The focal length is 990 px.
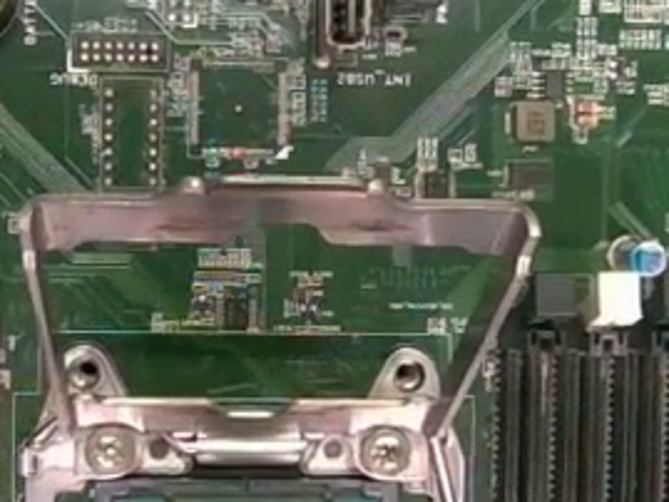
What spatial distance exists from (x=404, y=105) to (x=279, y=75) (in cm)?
2.3

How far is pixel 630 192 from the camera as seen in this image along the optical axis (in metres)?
0.18

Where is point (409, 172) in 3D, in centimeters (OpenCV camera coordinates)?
(1.3, -1.4, 17.7)

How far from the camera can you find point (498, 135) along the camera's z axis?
17.9 cm

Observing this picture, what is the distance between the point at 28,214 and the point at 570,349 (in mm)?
96

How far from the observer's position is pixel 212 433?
16.8cm

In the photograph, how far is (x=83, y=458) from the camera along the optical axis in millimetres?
163

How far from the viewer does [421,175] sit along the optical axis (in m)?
0.18

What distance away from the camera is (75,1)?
0.17m

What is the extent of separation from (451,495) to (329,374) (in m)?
0.03

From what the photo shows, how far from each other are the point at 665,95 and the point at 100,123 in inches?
3.94

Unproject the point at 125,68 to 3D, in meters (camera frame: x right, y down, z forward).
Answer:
(-0.037, -0.032, 0.169)

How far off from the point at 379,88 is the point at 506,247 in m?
0.04

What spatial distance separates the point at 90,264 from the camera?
16.8 cm

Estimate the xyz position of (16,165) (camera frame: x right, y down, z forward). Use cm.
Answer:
(-5.5, -1.5, 16.6)

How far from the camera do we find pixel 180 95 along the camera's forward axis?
17.1cm

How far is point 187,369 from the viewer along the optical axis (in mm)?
171
